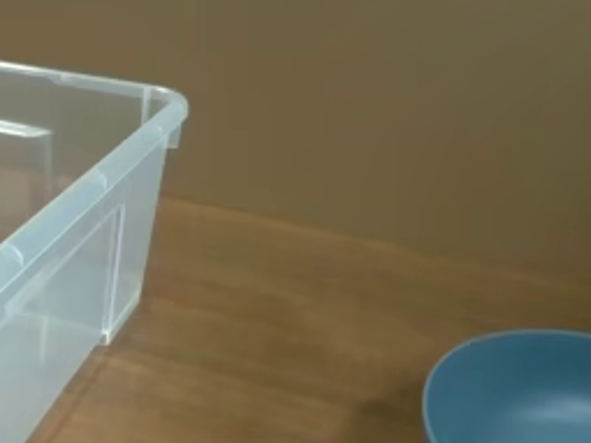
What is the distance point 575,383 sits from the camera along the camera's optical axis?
0.439 meters

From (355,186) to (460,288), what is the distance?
0.115 metres

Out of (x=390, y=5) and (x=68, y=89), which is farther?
(x=390, y=5)

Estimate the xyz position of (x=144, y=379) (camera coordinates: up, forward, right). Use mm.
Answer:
(-89, 416, -85)

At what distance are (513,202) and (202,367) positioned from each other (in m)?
0.297

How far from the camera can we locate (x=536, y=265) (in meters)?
0.629

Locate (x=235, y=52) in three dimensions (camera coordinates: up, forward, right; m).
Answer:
(0.132, 0.592, -0.049)

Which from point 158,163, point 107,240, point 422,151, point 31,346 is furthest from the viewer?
point 422,151

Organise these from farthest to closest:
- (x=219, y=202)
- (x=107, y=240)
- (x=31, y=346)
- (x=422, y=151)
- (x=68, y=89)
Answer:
(x=219, y=202) > (x=422, y=151) > (x=68, y=89) > (x=107, y=240) > (x=31, y=346)

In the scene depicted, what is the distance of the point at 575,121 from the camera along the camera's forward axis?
58.1 centimetres

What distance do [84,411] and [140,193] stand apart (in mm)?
119

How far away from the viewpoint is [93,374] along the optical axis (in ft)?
1.349

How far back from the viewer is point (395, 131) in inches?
23.68

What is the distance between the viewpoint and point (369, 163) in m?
0.614

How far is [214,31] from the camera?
0.588 meters

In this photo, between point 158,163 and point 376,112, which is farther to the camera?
point 376,112

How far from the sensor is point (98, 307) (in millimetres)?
404

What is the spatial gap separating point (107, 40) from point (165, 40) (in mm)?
50

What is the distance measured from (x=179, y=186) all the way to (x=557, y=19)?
1.019ft

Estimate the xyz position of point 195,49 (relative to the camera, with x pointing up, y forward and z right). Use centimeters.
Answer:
(13.6, 59.6, -8.0)

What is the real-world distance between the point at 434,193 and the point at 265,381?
9.78 inches

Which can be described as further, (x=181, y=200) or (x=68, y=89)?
(x=181, y=200)

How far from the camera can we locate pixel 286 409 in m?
0.415
